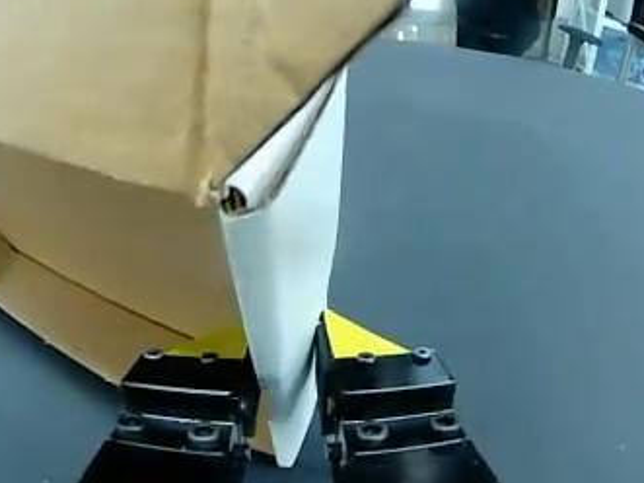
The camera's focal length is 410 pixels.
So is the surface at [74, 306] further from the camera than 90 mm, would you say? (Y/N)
Y.
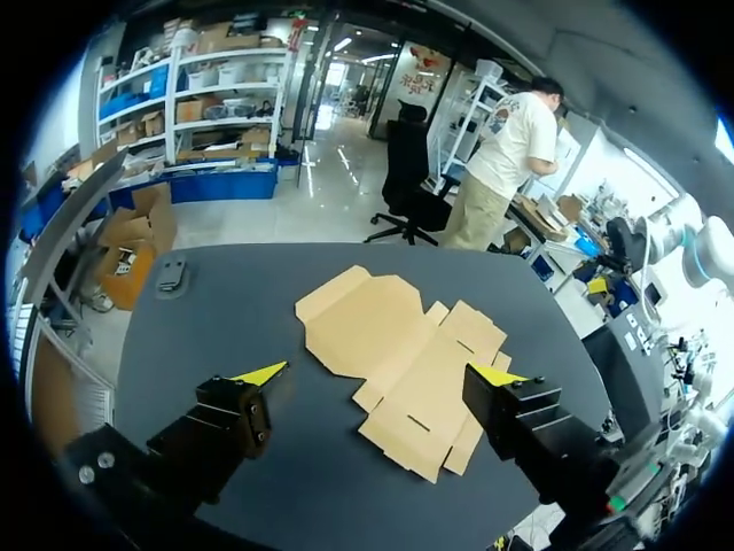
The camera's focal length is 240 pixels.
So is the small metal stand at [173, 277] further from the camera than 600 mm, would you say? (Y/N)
N.
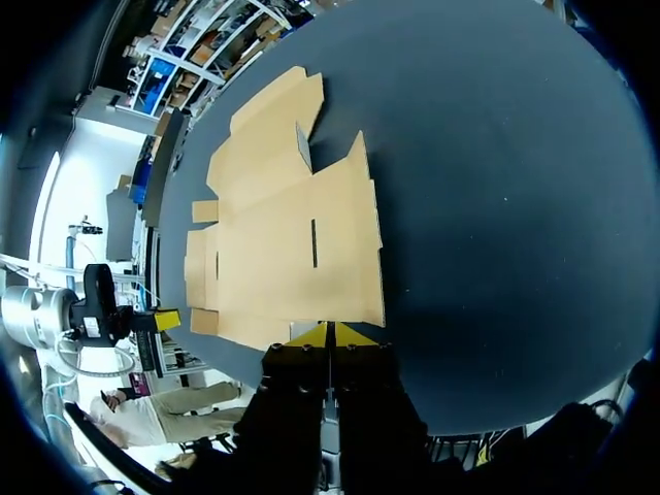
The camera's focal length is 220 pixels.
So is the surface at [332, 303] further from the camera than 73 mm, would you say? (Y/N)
Y.
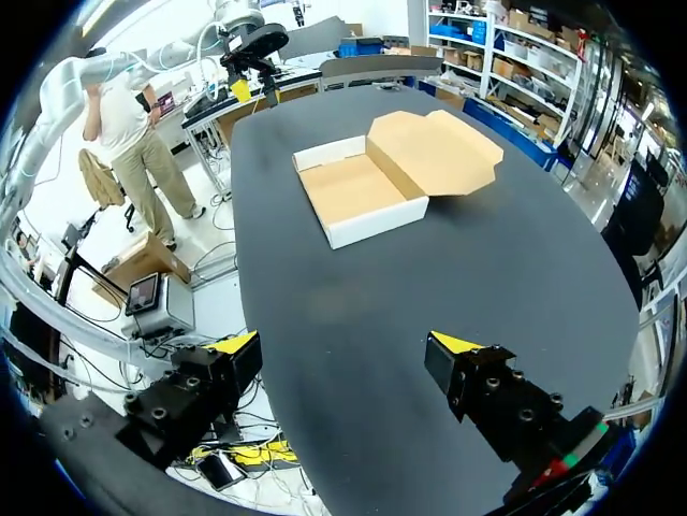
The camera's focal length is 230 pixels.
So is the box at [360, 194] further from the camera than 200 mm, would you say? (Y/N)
Y.
